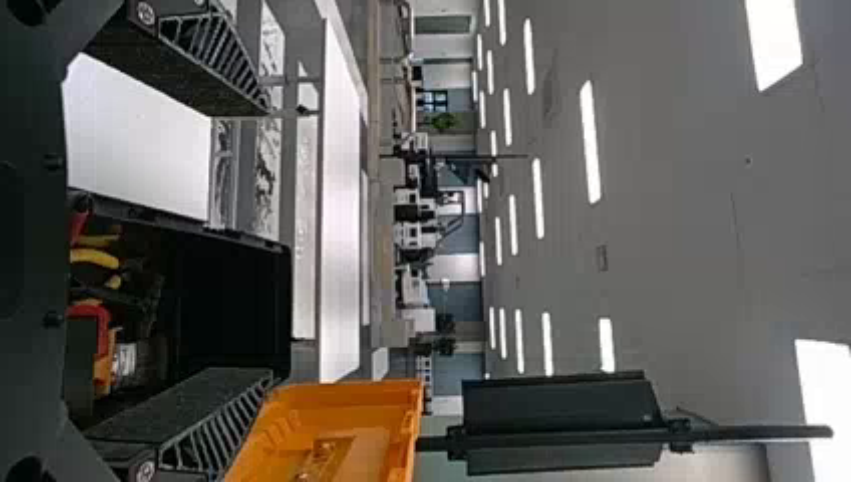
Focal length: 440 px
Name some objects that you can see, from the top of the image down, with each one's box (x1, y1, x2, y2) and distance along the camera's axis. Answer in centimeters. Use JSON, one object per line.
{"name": "green plant", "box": [430, 112, 460, 133], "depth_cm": 957.7}
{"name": "red-handled tool", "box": [70, 195, 92, 247], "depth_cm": 24.6}
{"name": "yellow-handled tool", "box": [70, 249, 120, 269], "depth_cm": 43.1}
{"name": "orange plastic bin", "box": [225, 380, 423, 482], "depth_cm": 44.6}

